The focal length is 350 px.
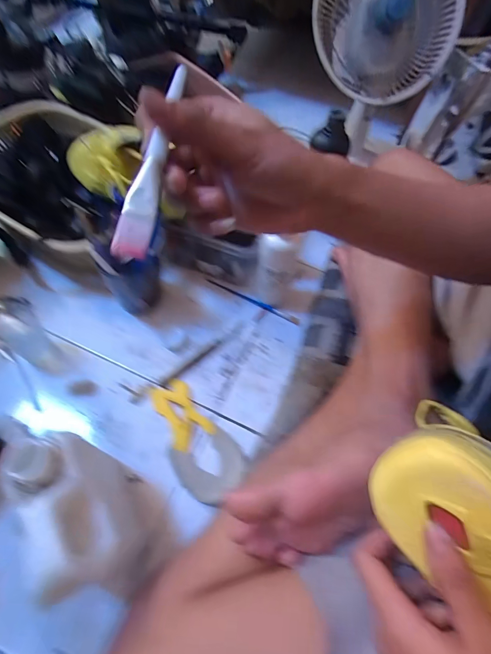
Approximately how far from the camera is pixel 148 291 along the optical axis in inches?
19.96

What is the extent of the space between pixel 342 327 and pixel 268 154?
1.104 ft

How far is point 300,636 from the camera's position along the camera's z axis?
256 mm

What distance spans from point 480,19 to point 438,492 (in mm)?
908

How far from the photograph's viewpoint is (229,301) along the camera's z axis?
56.0 centimetres

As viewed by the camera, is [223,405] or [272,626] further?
[223,405]

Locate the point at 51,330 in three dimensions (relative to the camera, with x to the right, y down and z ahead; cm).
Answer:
(-28.8, 0.5, 52.0)

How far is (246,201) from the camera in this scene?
23.7cm

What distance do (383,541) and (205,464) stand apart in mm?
242

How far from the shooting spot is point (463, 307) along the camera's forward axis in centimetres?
42.9

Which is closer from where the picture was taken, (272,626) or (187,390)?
(272,626)

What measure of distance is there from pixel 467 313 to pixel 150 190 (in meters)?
0.411

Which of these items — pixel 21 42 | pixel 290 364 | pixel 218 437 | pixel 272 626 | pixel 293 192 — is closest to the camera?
pixel 293 192

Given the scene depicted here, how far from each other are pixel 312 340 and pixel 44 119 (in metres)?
0.630

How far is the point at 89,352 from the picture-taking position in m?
0.509

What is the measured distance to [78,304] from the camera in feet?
1.806

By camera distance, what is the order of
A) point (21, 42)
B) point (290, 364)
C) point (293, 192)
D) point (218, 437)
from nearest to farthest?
point (293, 192), point (218, 437), point (290, 364), point (21, 42)

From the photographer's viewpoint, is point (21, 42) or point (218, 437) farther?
point (21, 42)

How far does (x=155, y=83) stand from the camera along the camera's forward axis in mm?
728

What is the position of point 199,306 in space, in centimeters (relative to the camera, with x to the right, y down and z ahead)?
(-7.2, -3.3, 55.0)

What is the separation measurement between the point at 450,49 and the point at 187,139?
61.6 centimetres

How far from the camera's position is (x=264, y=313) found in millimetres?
556

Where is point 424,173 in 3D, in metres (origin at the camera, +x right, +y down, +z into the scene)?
(0.279, -0.241, 0.547)
